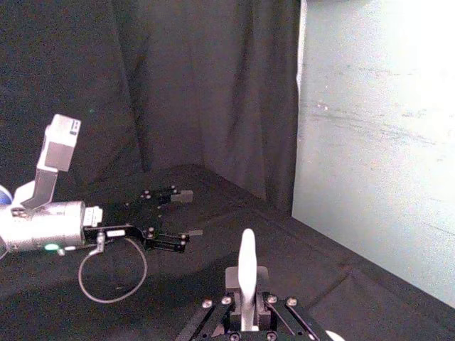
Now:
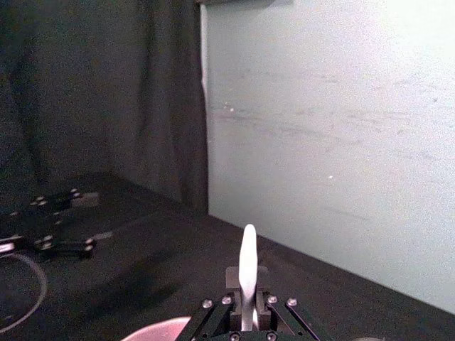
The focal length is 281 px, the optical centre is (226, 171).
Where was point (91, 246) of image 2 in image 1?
[185, 242]
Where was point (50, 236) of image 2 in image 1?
[153, 228]
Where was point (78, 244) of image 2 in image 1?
[175, 238]
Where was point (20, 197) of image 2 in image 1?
[130, 180]
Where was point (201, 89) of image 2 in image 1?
[295, 86]
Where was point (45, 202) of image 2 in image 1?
[150, 196]
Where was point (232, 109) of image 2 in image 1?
[326, 108]
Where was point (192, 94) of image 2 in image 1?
[285, 91]
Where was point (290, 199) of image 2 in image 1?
[384, 209]
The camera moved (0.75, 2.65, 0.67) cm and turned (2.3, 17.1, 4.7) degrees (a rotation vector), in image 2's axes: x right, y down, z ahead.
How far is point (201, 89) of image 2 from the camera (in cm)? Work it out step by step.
Match in image 1: (295, 86)
Lens distortion: small
Corrected for the turn = (295, 86) rotated by (-2.3, -17.1, -4.7) degrees = (203, 98)
Parallax in y = 98 - 89 = 9 px, too small to triangulate
Depth ~ 86.8 cm
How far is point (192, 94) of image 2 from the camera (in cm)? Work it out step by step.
Match in image 1: (285, 91)
Lens distortion: small
Corrected for the turn = (285, 91) rotated by (-2.3, -17.1, -4.7) degrees = (194, 103)
Parallax in y = 103 - 94 = 9 px, too small to triangulate
Depth ~ 86.0 cm
